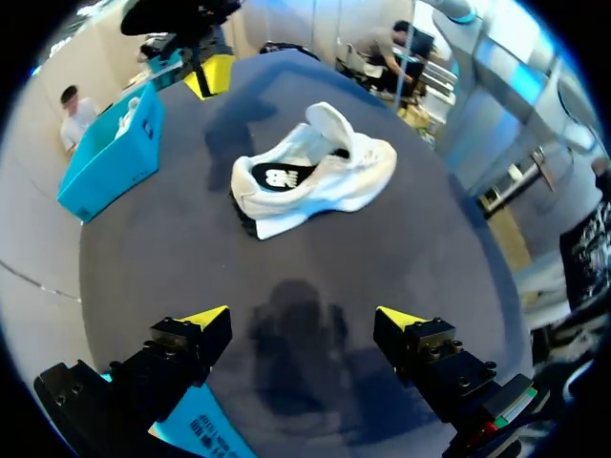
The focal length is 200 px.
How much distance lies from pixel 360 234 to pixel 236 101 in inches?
19.90

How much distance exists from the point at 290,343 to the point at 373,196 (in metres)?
0.265

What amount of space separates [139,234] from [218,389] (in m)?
0.320

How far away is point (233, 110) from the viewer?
452 mm

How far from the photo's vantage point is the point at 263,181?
23.8 cm

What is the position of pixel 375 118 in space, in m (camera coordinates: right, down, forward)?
(0.186, -0.299, 0.439)

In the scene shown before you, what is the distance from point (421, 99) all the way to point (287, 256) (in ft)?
6.915

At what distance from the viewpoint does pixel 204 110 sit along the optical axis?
462mm

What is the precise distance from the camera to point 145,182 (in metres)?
0.358

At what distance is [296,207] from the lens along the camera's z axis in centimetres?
26.7

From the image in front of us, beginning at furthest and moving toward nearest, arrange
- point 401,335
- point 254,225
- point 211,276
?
1. point 254,225
2. point 211,276
3. point 401,335

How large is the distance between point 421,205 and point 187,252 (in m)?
0.429

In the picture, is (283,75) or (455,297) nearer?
(455,297)

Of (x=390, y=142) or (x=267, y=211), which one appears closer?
(x=267, y=211)

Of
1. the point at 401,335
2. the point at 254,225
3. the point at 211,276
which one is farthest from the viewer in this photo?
the point at 254,225

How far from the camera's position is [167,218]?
0.321 meters

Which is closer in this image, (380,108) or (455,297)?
(455,297)

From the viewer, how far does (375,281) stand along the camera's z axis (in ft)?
0.929

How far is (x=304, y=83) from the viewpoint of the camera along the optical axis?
20.32 inches

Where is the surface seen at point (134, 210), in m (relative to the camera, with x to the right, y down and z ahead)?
(-0.376, -0.052, 0.329)

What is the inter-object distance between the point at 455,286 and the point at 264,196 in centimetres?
34.8

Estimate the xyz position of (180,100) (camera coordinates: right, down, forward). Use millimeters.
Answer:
(-442, -480, 508)

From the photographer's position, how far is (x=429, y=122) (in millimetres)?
1396
